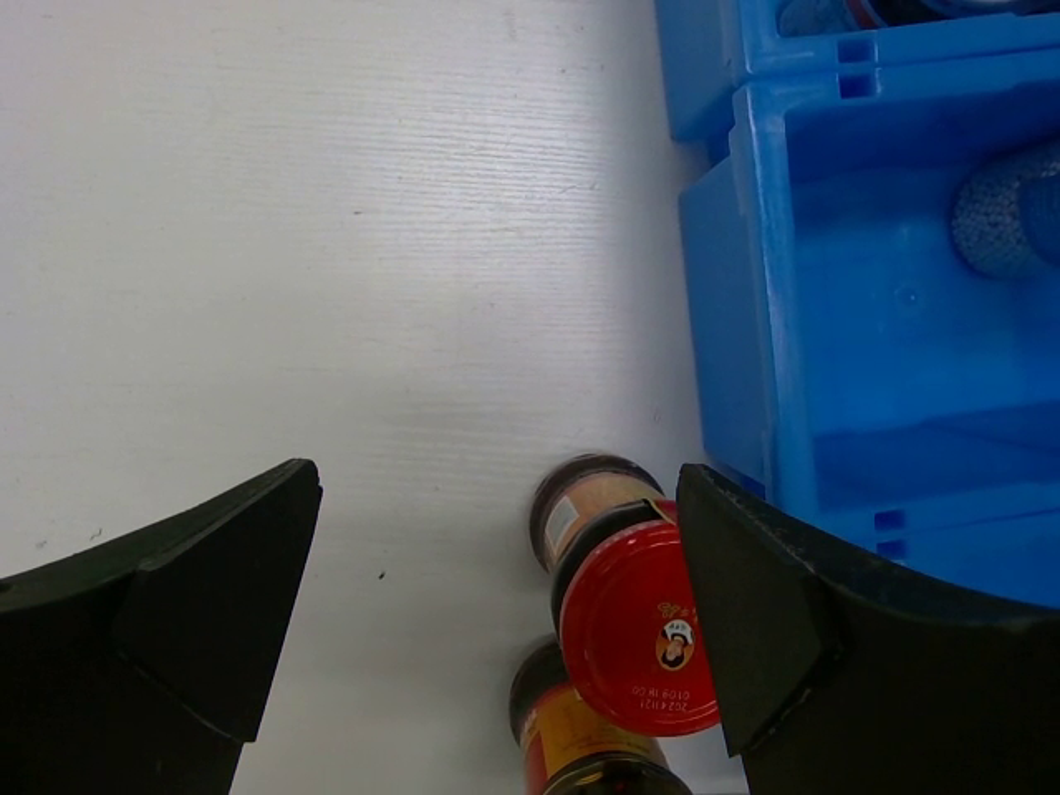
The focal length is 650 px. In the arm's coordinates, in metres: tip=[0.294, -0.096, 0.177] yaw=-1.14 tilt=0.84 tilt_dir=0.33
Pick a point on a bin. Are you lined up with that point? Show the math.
Bin: at (862, 332)
Where the gripper would land if lowered straight down: (474, 419)
Error right in the image ≈ 0.192 m
Error up in the image ≈ 0.042 m
Image right, in the arm's axes = (cos(yaw), sin(yaw)) = (cos(-1.14), sin(-1.14)) = (0.418, -0.909)
Image up, in the arm's axes = (-sin(yaw), cos(yaw)) = (0.909, 0.418)
Move = error right × image right + error up × image up = 0.192 × (0.418, -0.909) + 0.042 × (0.909, 0.418) = (0.118, -0.157) m
Goal = tip + move = (0.294, -0.096) + (0.118, -0.157) = (0.412, -0.253) m
Length of the move = √(0.118² + (-0.157)²) = 0.196 m
Lined up (within 0.02 m)? 0.196 ≥ 0.02, so no
